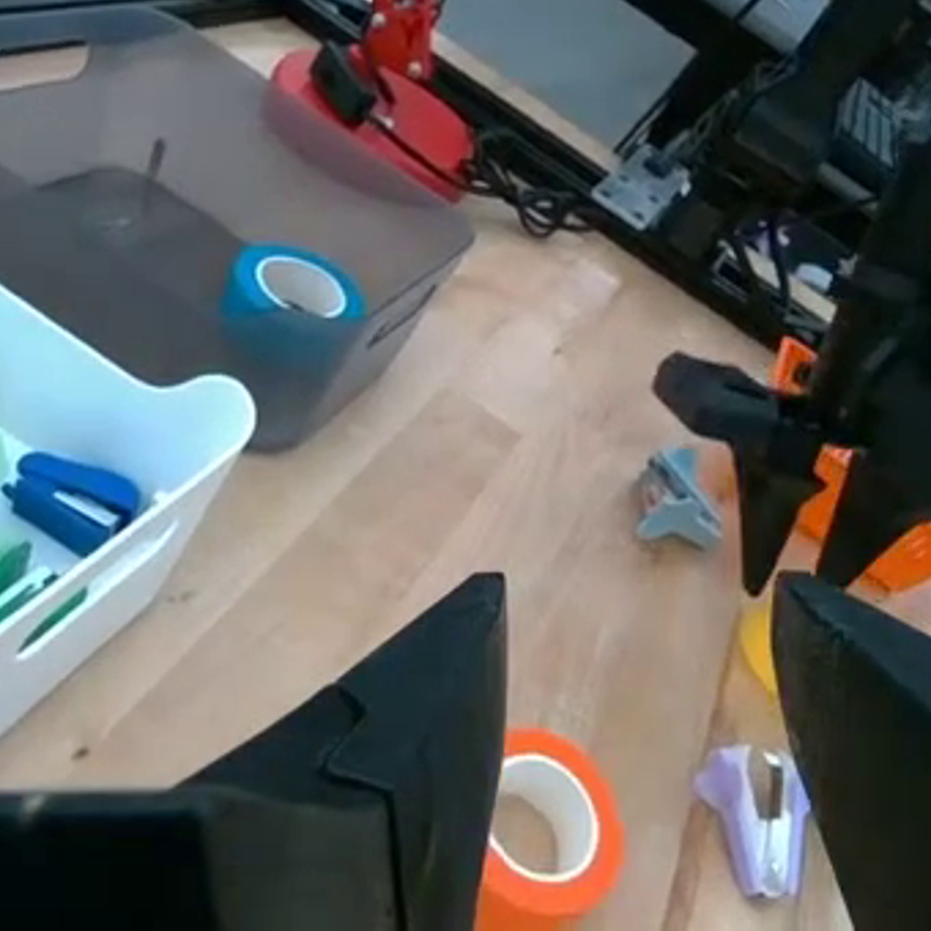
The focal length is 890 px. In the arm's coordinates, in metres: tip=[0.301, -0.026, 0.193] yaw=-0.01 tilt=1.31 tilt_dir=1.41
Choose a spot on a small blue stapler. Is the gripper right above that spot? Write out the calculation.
Small blue stapler: pixel (75, 502)
Spot straight below the gripper: below the picture
Error right in the picture ≈ -0.091 m
Error up in the picture ≈ 0.140 m
Picture right, in the arm's axes = (cos(yaw), sin(yaw)) = (cos(-0.01), sin(-0.01)) = (1.000, -0.010)
Picture up, in the arm's axes = (-sin(yaw), cos(yaw)) = (0.010, 1.000)
Move = error right × picture right + error up × picture up = -0.091 × (1.000, -0.010) + 0.140 × (0.010, 1.000) = (-0.090, 0.141) m
Target = tip + move = (0.301, -0.026) + (-0.090, 0.141) = (0.211, 0.115) m
Distance to move = √((-0.090)² + 0.141²) = 0.167 m
Lined up (within 0.02 m)? 0.167 ≥ 0.02, so no
